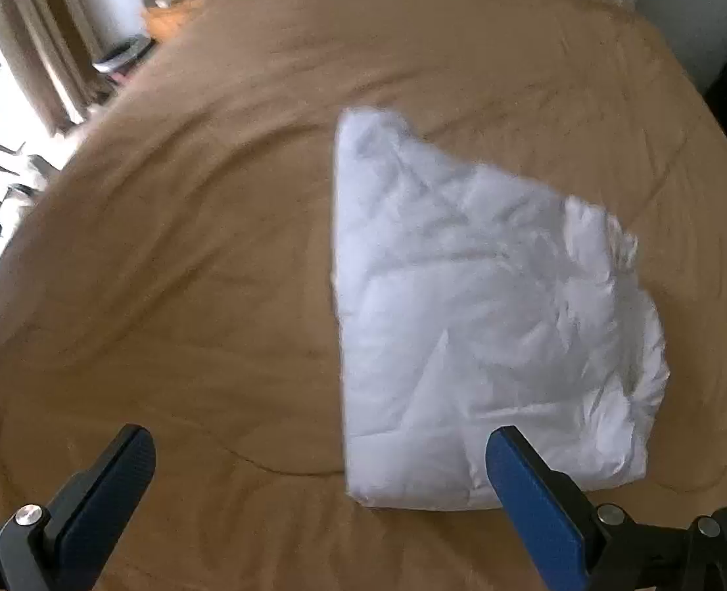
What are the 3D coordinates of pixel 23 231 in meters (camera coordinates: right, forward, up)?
(-0.500, 0.443, 0.103)

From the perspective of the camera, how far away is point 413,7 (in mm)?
844

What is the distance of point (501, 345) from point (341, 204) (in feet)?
0.722

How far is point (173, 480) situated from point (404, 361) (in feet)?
0.813

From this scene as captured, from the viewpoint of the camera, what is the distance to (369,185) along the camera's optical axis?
40.3cm

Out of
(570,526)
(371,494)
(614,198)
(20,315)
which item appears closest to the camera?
(570,526)

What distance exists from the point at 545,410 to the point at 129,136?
674 mm

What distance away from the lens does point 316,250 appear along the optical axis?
46.5 centimetres

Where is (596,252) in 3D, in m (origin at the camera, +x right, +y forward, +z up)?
(0.222, 0.340, 0.042)

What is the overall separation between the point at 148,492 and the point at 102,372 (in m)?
0.145

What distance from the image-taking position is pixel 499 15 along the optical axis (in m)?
0.871

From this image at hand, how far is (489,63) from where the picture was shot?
28.00 inches

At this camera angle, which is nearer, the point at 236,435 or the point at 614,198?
the point at 236,435

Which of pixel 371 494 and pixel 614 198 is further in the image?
pixel 614 198

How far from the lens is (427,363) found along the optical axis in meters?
0.300

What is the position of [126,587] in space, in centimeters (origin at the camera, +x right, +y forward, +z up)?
(-22.0, 26.4, -28.1)

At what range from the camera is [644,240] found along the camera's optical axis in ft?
1.641

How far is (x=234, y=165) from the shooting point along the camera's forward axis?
52.1cm

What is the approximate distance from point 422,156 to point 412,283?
0.157 m

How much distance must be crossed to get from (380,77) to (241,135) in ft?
0.919

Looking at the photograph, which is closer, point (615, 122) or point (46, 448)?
point (46, 448)

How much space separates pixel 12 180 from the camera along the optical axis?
1035 mm

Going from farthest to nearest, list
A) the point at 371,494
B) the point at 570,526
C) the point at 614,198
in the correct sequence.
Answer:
the point at 614,198 > the point at 371,494 > the point at 570,526
